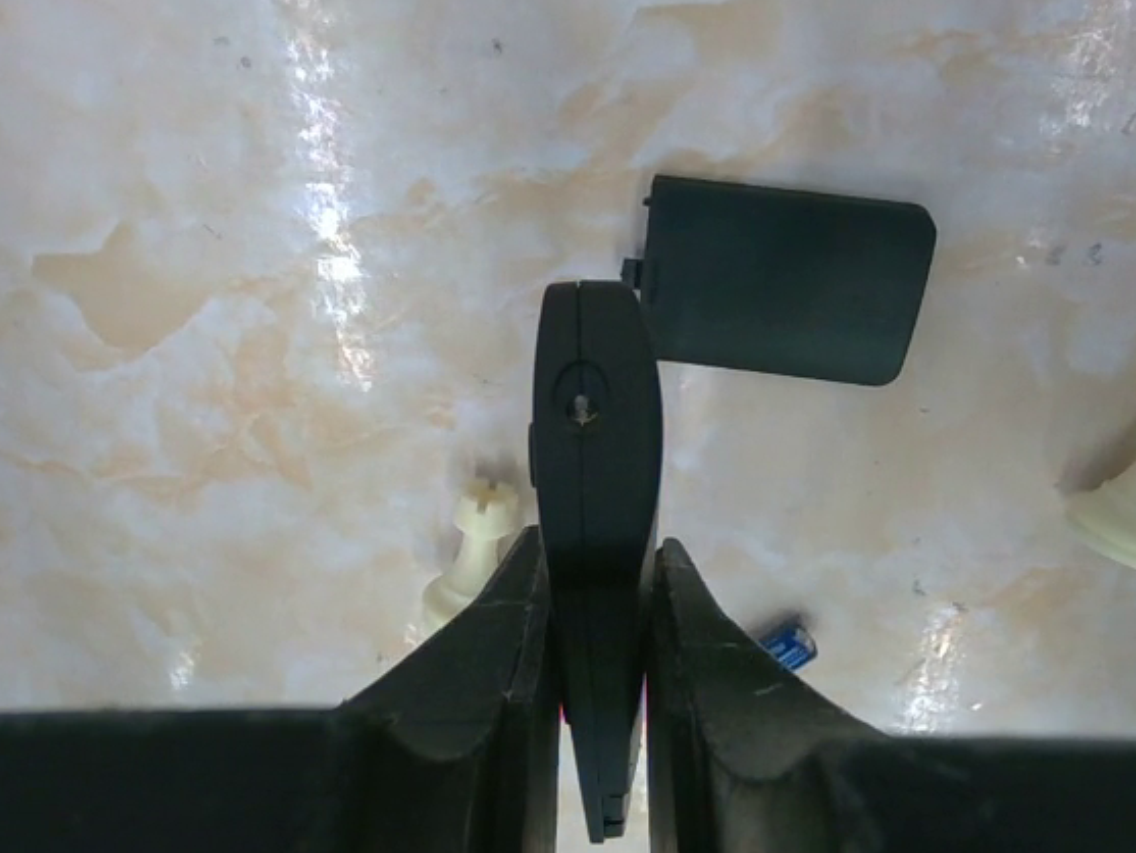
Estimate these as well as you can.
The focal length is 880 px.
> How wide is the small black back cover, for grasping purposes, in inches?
1.5
